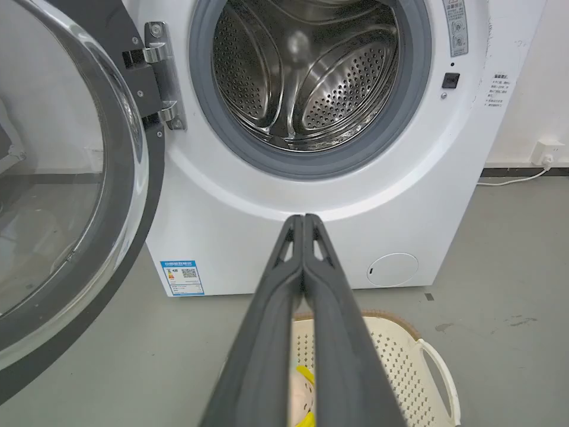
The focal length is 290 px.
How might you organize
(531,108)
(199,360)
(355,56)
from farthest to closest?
1. (531,108)
2. (355,56)
3. (199,360)

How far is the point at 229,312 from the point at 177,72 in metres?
0.48

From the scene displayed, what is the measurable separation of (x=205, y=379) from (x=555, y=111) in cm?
135.6

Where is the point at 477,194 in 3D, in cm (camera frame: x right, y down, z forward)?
(70.1, -6.7, 99.1)

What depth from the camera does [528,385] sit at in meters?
0.49

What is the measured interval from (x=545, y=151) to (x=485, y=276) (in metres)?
0.67

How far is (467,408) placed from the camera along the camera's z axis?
0.47m

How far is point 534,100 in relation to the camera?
0.90 metres

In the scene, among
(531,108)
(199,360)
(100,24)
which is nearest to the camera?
(100,24)

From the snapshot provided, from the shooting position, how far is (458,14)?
34.4 cm

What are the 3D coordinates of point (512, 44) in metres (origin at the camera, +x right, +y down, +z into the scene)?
(0.306, -0.228, 0.348)

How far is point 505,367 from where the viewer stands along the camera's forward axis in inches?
20.54

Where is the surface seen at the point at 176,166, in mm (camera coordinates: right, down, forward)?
(-169, -72, 465)

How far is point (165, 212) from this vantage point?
20.20 inches

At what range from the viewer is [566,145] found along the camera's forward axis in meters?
1.00

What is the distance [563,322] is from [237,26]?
100.7 cm

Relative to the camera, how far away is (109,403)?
0.52 meters

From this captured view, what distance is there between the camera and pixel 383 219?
20.74 inches

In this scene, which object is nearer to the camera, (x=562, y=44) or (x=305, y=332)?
(x=305, y=332)

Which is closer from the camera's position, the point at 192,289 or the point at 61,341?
the point at 61,341

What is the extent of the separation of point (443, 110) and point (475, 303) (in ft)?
1.57

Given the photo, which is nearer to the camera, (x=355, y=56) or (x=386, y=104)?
(x=386, y=104)

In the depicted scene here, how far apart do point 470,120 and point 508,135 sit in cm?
80.0
